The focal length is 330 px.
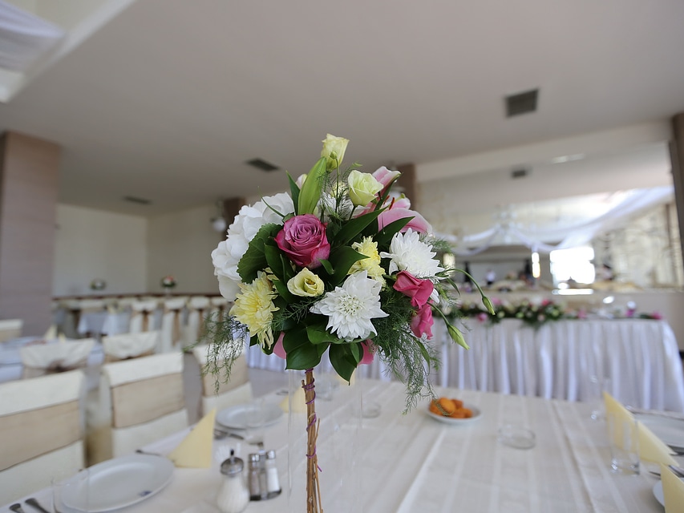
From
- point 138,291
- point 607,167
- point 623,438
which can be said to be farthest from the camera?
point 138,291

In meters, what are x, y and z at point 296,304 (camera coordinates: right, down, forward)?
(-0.08, 0.08, 0.55)

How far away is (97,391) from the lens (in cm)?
226

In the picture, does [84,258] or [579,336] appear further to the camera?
[84,258]

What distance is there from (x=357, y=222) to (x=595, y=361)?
3284mm

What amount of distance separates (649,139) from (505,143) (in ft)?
5.93

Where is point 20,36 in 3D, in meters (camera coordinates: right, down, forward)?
(-2.77, -1.89, 2.74)

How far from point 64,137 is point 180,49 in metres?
2.95

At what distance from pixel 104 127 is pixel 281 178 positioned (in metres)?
3.06

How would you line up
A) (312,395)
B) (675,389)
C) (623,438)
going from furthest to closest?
(675,389) > (623,438) > (312,395)

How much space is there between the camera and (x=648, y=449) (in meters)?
0.93

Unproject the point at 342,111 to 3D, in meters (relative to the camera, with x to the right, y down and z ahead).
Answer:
(0.00, -1.81, 4.18)

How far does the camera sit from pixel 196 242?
28.1 feet

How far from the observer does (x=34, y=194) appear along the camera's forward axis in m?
4.39

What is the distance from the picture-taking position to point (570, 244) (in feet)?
24.3

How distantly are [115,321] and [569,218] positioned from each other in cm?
1040

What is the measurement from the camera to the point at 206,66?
3.19 m

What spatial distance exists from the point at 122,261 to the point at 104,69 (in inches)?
284

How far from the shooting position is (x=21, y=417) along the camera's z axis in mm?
1041

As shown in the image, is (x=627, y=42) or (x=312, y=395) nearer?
(x=312, y=395)

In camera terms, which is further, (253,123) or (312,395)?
(253,123)

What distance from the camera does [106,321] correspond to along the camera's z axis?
17.0ft

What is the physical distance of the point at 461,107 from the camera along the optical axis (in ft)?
13.7
